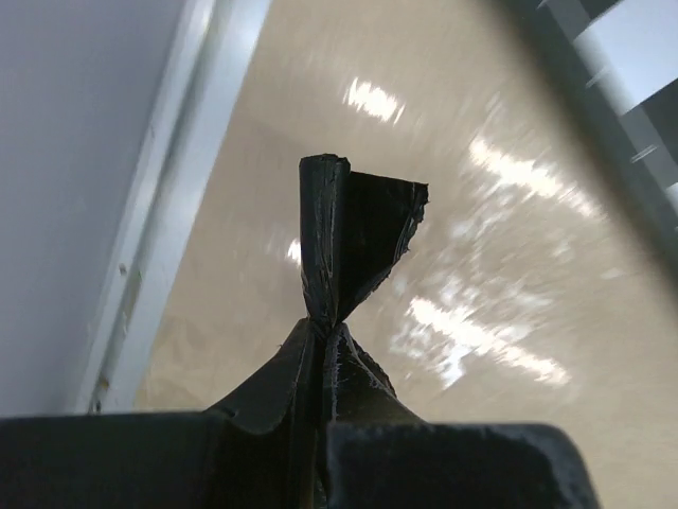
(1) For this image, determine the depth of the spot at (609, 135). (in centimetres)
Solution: 16.3 centimetres.
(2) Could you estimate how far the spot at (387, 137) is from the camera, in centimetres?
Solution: It's 18.9 centimetres away.
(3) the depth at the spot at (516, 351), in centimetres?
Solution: It's about 21.0 centimetres away.
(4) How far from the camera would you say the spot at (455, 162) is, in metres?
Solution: Around 0.189 metres.
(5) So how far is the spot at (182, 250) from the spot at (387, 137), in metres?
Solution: Looks like 0.120 metres.
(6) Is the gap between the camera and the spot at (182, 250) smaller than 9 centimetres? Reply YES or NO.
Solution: NO
